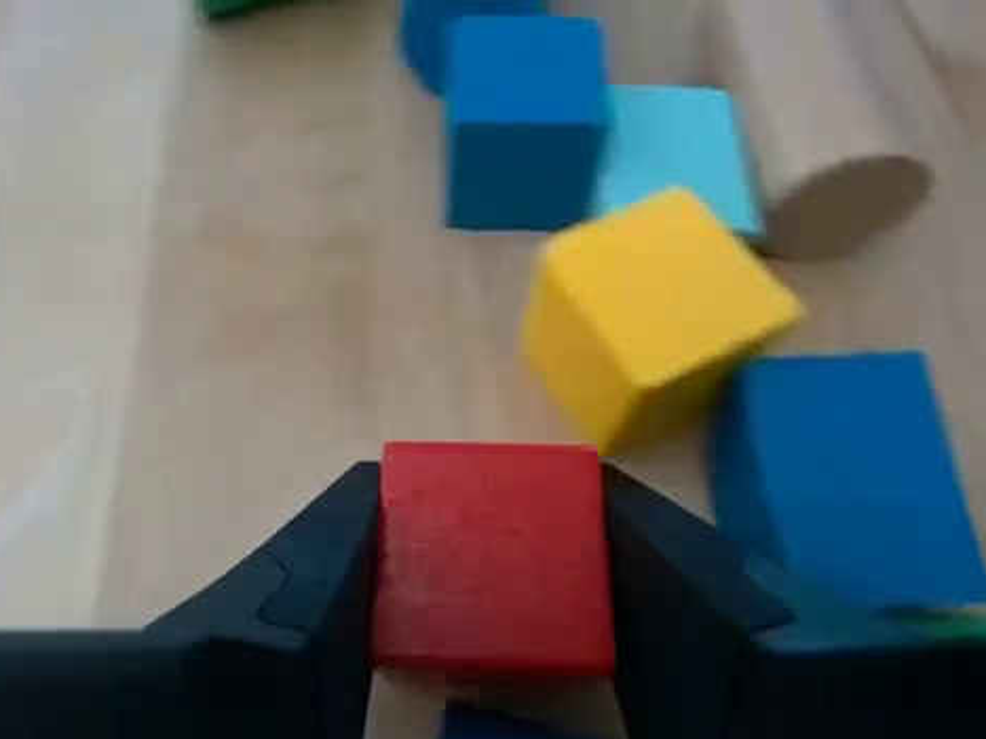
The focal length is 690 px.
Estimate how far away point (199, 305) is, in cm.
13.9
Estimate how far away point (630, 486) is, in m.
0.095
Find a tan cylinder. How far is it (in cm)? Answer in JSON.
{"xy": [845, 182], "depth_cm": 12.3}
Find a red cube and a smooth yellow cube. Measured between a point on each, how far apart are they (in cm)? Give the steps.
Red cube: pixel (493, 613), depth ≈ 8.2 cm
Smooth yellow cube: pixel (657, 302), depth ≈ 10.4 cm
Difference across the image ≈ 4.8 cm
Depth difference = 10.4 − 8.2 = 2.2 cm
Straight-line distance = √(difference across the image² + depth difference²) = √(4.8² + 2.2²) = 5.3 cm
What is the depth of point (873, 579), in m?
0.092
